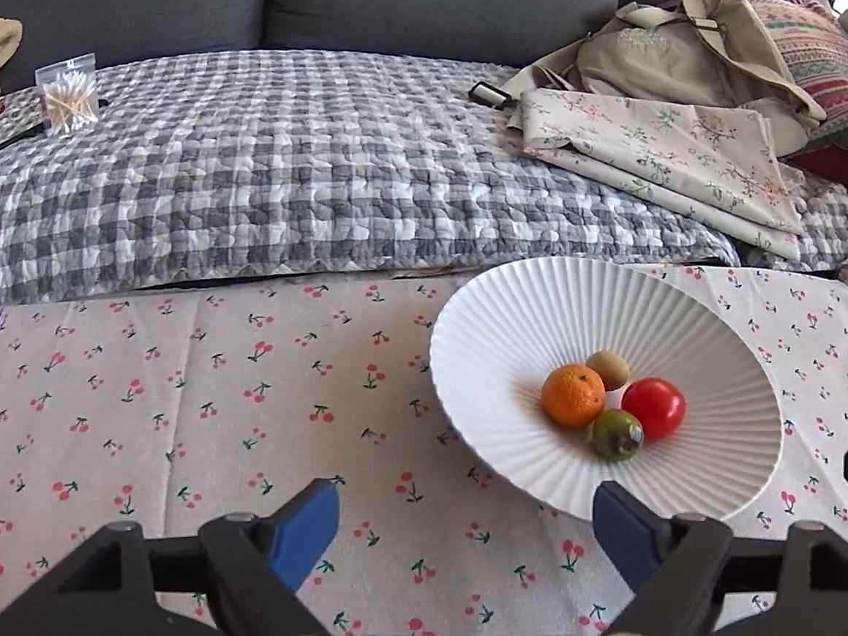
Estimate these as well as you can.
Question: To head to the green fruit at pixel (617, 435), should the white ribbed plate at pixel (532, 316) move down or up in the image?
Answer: Down.

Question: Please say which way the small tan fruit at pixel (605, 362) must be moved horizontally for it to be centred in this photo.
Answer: Left.

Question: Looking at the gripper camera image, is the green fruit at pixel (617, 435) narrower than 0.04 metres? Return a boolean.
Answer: True

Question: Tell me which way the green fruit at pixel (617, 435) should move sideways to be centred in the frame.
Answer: Left.

